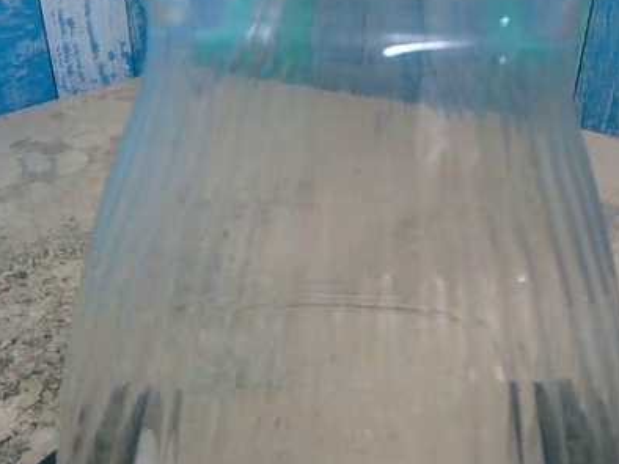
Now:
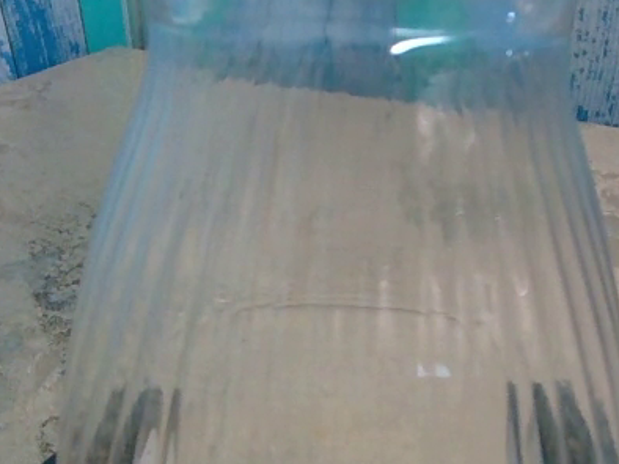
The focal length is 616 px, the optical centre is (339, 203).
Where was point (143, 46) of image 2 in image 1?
hidden
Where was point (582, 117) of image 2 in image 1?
out of view
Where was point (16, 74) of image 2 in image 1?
[134, 73]
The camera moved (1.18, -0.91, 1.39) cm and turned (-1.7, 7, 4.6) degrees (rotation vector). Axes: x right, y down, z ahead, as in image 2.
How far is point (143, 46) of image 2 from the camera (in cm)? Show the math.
Same point in image 1: hidden, so can't triangulate
Depth: about 74.2 cm
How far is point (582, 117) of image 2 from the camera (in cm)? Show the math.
Same point in image 1: out of view, so can't triangulate
Depth: about 58.7 cm
